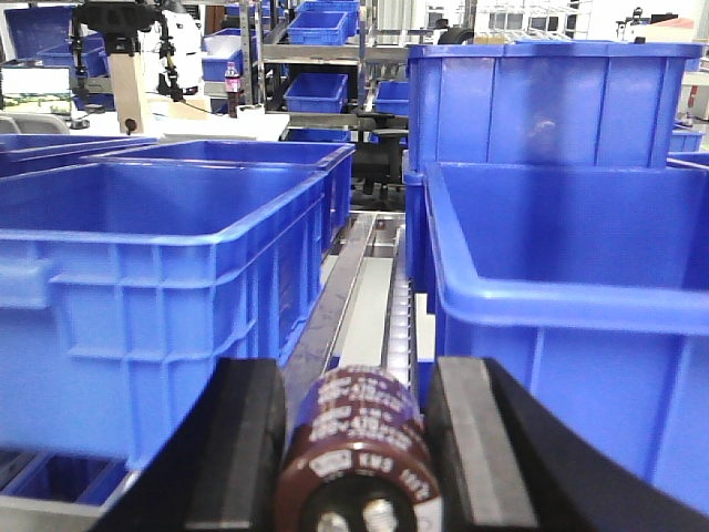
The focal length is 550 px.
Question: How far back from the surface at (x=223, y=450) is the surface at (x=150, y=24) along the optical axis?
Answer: About 1.744 m.

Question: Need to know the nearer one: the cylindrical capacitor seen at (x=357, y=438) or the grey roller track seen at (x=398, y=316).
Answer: The cylindrical capacitor.

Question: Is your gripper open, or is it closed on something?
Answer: It looks closed on an object held between its two fingers.

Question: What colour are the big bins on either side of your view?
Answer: Bright blue

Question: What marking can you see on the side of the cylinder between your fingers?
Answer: It has rows of pale printed letters and numbers repeated around its dark side.

